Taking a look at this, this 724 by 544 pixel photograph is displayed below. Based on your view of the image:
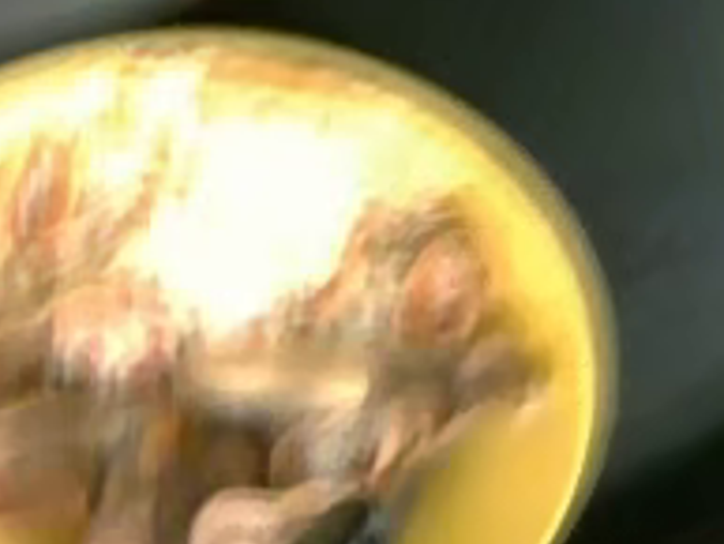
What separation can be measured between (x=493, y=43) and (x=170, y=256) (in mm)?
68

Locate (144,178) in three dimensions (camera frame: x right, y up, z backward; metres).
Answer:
(-0.035, 0.016, -0.219)

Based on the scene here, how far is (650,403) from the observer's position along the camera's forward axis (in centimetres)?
26.4

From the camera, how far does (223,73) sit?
207 millimetres

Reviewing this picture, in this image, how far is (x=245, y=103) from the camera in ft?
0.697

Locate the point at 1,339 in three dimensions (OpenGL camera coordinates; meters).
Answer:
(-0.056, -0.010, -0.223)

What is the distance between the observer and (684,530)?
263 mm

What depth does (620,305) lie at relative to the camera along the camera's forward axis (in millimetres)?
253

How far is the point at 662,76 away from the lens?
231 millimetres

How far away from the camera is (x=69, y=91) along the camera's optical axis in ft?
0.677

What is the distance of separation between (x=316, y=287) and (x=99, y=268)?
3.6cm

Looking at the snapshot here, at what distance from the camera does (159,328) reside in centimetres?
23.1

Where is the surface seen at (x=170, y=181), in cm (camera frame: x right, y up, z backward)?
(-3.1, 1.6, -22.1)

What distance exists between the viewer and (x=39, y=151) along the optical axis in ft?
0.693

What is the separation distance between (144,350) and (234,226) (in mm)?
26
